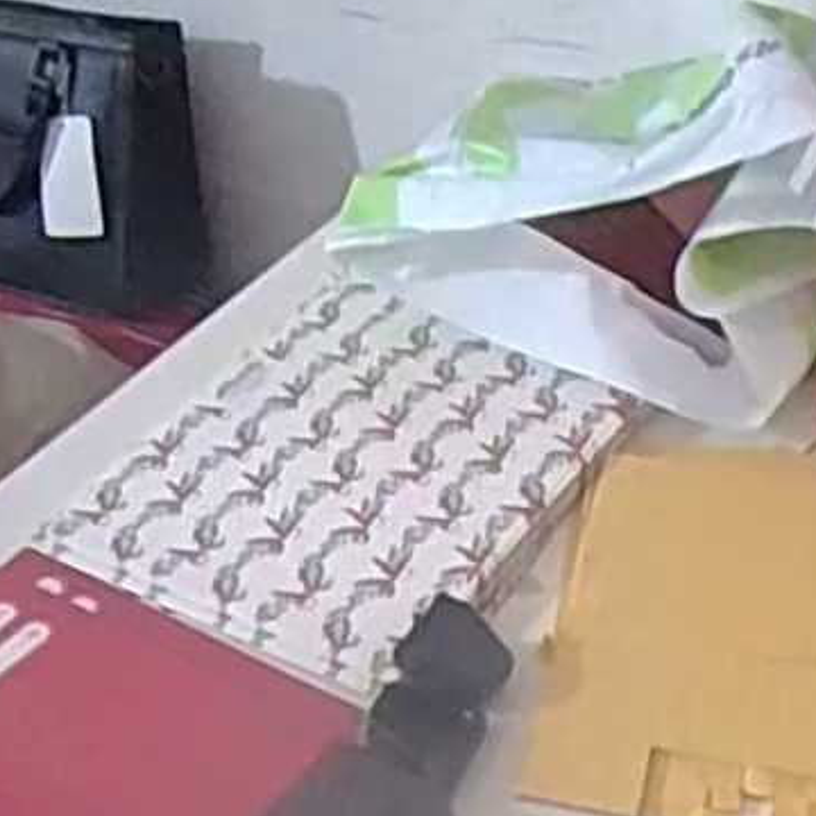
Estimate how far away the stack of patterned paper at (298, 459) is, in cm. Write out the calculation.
Endpoints: (35, 546), (636, 408)
Real size: about 26.8 cm
Apparent size = sqrt((636 - 35)^2 + (546 - 408)^2) = 617 px
Focal length: about 1530 px
Depth = focal length * real size / apparent size = 1530 * 26.8 / 617 = 66.5 cm
